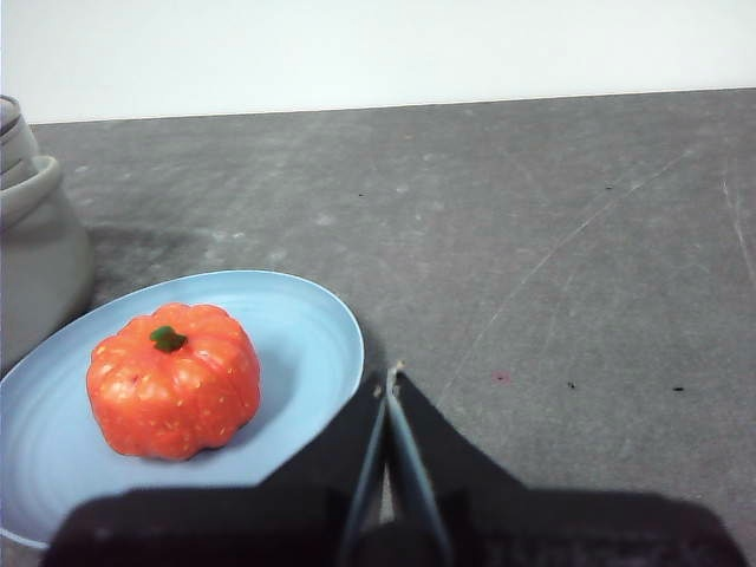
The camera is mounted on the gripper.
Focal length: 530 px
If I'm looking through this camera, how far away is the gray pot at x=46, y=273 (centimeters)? About 31.4 centimetres
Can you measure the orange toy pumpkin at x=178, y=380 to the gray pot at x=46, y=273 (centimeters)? About 13.9 centimetres
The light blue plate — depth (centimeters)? About 27.3 centimetres
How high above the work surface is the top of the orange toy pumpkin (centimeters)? About 6.5 centimetres
